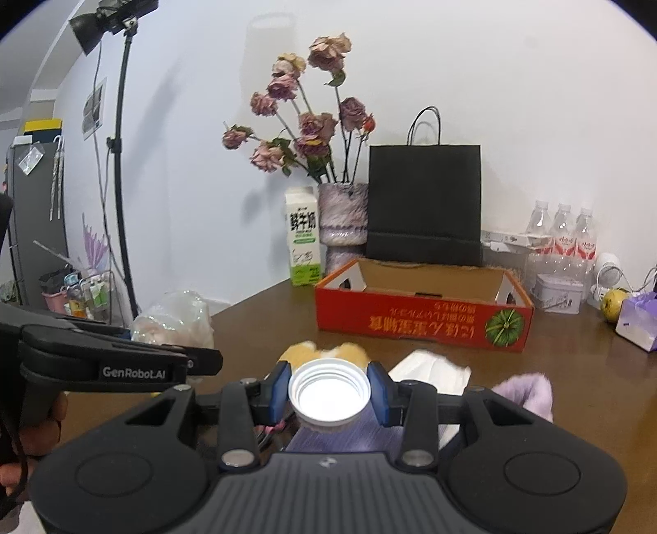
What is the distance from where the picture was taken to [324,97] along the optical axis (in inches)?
28.42

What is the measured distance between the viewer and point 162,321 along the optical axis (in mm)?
177

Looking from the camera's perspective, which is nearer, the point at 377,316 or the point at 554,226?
the point at 377,316

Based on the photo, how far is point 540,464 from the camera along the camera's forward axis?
0.045 meters

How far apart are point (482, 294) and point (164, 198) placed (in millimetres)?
1218

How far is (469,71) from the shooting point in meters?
0.539

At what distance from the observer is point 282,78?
0.504 metres

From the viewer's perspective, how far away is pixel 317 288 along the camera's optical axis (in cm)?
46.4

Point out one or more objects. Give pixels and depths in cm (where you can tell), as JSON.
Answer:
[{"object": "plain white wall", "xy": [492, 82], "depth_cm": 52.5}, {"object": "grey cabinet", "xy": [37, 214]}, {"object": "black stand", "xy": [119, 164], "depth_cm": 65.6}, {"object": "studio light", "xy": [110, 20]}, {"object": "white threaded plastic cap", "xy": [328, 394], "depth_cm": 12.8}]

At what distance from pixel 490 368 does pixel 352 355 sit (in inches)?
7.90

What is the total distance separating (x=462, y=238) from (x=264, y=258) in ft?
2.044

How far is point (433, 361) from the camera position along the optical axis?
0.750 feet

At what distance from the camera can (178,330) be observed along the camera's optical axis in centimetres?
17.9

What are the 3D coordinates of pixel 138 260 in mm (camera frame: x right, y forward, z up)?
(-964, 1327, 185)

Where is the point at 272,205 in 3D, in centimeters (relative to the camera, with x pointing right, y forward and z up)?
(-17.3, 90.2, 28.0)

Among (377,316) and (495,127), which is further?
(495,127)

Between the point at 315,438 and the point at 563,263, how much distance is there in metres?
0.671

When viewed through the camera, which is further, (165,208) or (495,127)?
(165,208)
